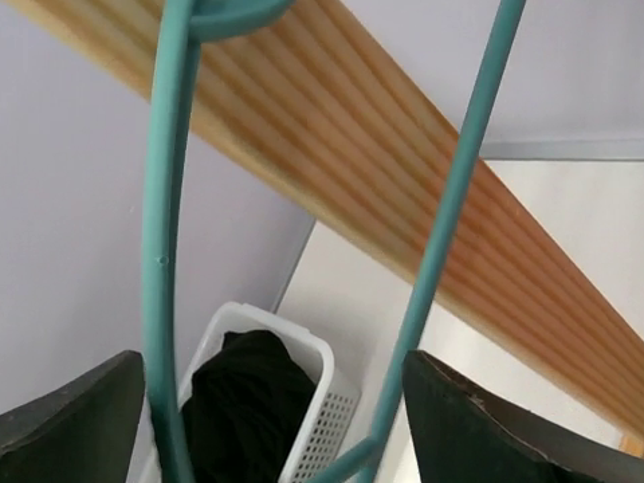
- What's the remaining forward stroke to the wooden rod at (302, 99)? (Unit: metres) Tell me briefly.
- Around 0.04m forward.
